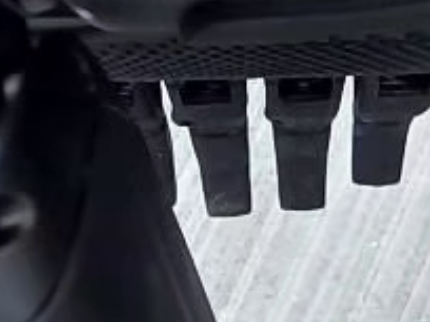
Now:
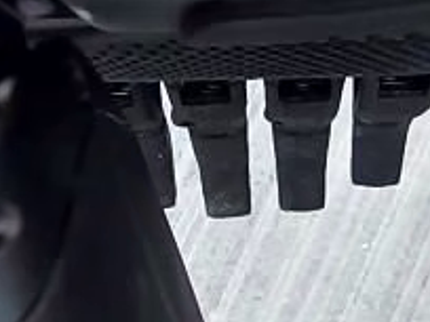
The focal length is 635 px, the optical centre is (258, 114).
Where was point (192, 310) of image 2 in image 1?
[203, 305]
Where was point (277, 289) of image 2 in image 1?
[286, 287]
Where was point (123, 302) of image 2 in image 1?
[150, 291]
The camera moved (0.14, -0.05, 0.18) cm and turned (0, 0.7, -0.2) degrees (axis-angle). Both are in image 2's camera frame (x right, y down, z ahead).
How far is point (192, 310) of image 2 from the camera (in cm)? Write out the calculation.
In image 1: (203, 305)
Lens distortion: small
Without the rotation = (203, 305) rotated by (0, -0.7, 0.2) degrees = (195, 305)
Shift in y = 305 - 310 = -5 px, too small to triangulate
Depth ≈ 8.1 cm
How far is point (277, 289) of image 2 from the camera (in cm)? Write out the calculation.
In image 1: (286, 287)
Lens distortion: small
Without the rotation = (286, 287) rotated by (0, -0.7, 0.2) degrees = (278, 287)
Shift in y = 287 - 289 = -2 px, too small to triangulate
Depth ≈ 62.0 cm
